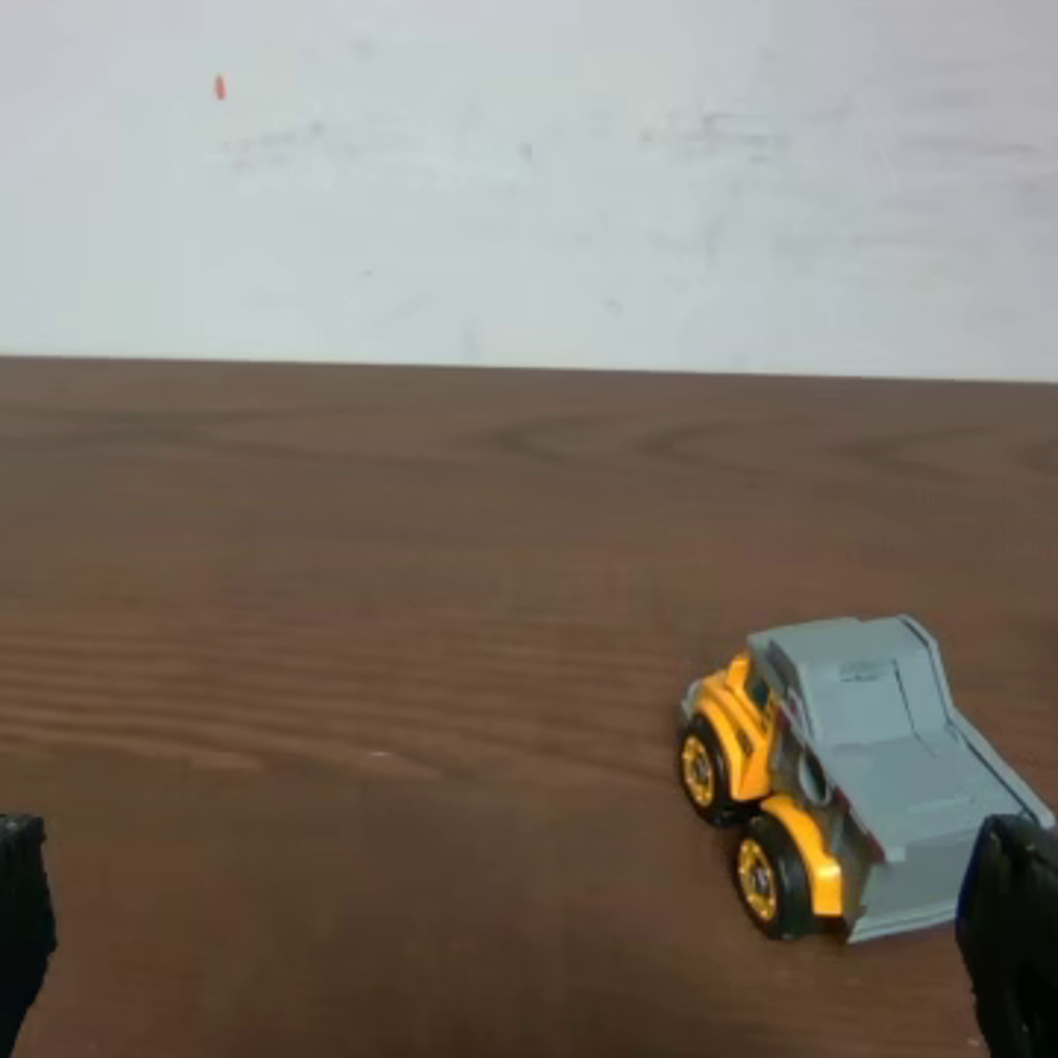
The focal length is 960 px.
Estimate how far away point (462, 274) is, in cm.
59.1
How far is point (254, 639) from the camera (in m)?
0.392
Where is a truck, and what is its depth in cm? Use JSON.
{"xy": [833, 759], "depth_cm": 24.7}
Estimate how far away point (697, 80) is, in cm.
51.9
